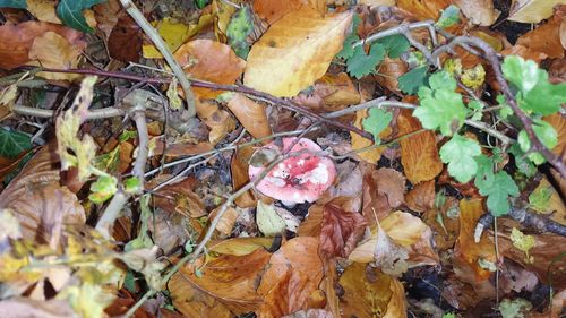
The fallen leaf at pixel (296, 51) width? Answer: 45 millimetres wide.
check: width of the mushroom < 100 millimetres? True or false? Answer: True
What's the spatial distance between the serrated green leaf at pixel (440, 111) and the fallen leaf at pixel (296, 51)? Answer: That's roughly 127 millimetres.
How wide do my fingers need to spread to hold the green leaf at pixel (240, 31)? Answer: Around 16 millimetres, I'd say.
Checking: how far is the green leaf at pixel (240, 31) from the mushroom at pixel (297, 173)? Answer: Close to 102 millimetres.
